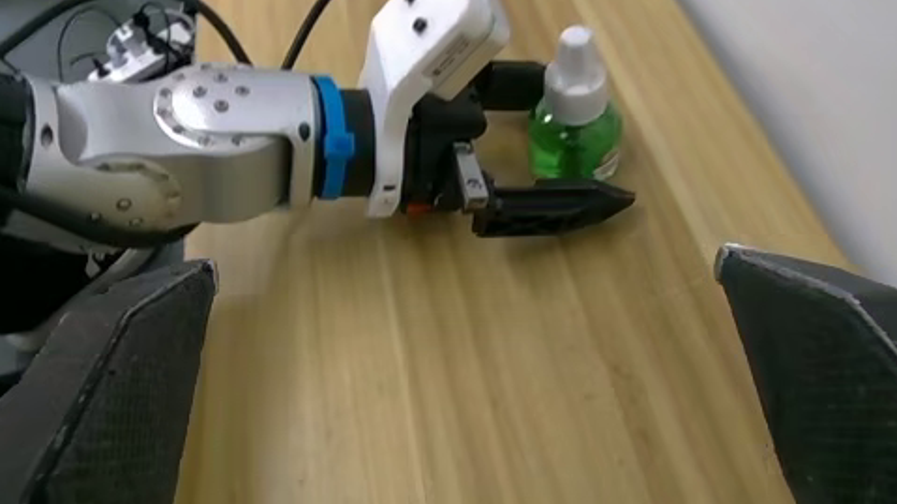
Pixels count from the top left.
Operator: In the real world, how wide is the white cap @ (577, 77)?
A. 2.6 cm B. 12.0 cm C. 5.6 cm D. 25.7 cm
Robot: A.
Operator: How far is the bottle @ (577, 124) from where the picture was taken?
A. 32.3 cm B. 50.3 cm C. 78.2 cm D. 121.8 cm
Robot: A.
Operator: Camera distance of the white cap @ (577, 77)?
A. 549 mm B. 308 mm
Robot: B.
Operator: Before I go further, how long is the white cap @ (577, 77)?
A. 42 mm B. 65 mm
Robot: A.
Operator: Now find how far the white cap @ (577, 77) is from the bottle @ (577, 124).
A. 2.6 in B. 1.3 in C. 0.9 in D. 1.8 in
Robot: C.
